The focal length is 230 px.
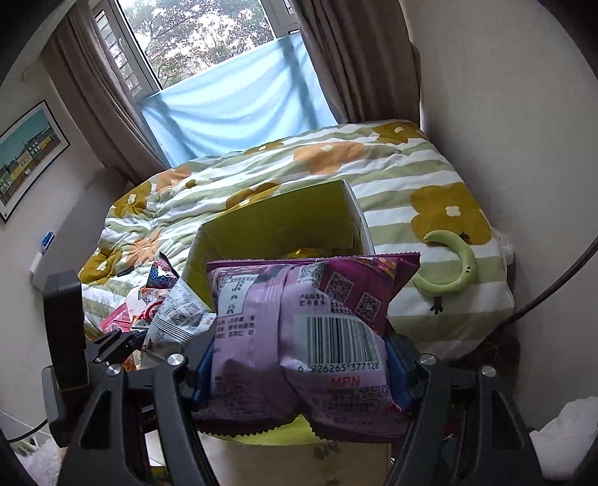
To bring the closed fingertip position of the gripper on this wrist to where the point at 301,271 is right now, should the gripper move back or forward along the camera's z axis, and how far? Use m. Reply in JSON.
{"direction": "back", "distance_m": 0.033}

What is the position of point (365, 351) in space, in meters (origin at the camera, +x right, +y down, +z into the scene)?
(0.024, 0.036, 0.077)

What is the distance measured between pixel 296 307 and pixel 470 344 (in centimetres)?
58.0

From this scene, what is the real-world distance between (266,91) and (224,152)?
0.551m

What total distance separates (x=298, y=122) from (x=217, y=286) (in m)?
1.526

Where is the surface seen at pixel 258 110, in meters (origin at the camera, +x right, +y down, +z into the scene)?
(-0.272, -0.945, 1.270)

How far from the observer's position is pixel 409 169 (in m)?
0.736

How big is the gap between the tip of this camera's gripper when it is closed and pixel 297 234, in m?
0.265

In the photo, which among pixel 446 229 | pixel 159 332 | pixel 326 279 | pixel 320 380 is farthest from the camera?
pixel 446 229

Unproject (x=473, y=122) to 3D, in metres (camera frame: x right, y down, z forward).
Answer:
(0.660, -0.506, 0.570)

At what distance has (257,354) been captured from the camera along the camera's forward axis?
0.246 ft

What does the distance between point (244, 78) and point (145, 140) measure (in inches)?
31.56

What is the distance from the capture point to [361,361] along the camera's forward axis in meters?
0.074

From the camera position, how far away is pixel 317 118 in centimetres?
131.5

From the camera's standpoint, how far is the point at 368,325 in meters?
0.089

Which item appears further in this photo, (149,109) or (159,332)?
(149,109)

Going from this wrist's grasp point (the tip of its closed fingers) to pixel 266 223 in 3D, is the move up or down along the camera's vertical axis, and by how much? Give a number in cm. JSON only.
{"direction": "up", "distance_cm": 8.8}

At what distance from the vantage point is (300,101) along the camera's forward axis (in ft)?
4.017

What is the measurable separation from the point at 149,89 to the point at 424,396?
1.887 m

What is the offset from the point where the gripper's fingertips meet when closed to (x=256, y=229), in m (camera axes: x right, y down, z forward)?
(-0.075, -0.078, 0.246)

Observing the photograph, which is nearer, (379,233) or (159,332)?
(159,332)

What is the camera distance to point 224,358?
7.6 cm

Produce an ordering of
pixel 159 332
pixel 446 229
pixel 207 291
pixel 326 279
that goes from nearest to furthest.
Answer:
1. pixel 326 279
2. pixel 159 332
3. pixel 207 291
4. pixel 446 229

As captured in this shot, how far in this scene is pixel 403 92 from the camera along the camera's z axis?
95.4 cm

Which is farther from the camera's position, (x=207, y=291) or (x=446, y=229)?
(x=446, y=229)

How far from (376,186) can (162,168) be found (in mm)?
1472

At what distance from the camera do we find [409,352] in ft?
0.258
